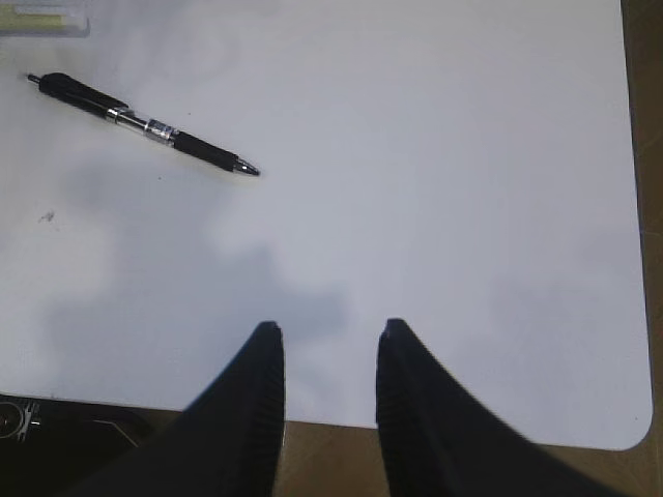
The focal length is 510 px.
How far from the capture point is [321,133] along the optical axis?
34.0 cm

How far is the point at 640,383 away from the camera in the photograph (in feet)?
1.12

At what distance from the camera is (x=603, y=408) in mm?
331

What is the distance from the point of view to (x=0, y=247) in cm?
28.3

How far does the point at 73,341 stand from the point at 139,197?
88 millimetres

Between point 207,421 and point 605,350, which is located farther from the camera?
point 605,350

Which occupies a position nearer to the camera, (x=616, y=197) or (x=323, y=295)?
(x=323, y=295)

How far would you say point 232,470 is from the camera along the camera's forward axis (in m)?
0.06

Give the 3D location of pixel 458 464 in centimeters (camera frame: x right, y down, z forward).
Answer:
(1.6, 3.0, 6.5)

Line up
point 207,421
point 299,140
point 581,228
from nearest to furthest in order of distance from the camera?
1. point 207,421
2. point 299,140
3. point 581,228

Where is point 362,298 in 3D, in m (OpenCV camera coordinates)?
(0.018, 0.044, 0.317)

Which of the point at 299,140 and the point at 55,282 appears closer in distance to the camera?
the point at 55,282

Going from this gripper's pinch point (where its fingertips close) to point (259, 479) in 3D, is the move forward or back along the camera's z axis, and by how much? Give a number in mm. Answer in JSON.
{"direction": "back", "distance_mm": 38}

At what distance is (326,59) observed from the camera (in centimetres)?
35.5

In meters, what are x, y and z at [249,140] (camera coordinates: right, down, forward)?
(-0.054, -0.057, 0.328)

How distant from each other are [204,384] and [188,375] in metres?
0.01

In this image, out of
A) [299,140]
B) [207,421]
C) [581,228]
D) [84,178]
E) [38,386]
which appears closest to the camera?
[207,421]

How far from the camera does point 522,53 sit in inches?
15.39

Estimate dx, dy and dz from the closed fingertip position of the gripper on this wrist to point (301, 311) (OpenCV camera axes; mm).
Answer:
(-18, 24, 186)

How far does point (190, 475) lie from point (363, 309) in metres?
0.26

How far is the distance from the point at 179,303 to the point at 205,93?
0.447 ft

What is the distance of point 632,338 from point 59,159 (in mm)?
384

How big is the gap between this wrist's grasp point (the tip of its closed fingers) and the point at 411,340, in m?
0.02

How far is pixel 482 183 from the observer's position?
1.164 feet

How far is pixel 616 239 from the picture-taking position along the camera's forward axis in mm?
365

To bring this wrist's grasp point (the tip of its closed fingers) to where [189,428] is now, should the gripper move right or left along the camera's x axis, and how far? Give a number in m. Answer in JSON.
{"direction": "left", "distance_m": 0.020}

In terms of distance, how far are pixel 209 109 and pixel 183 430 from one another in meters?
0.28
